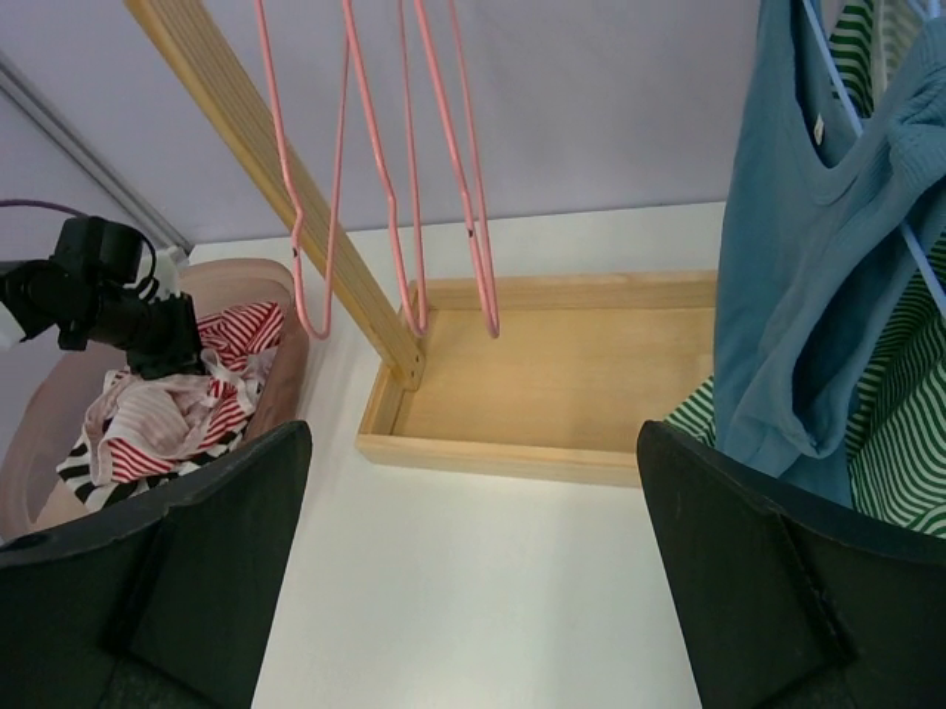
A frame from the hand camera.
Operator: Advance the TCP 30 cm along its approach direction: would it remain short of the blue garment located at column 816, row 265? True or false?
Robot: false
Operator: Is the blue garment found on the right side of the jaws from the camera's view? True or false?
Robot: true
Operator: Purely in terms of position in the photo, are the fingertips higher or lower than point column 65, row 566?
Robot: higher
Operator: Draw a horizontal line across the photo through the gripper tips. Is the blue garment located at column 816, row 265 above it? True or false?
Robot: true
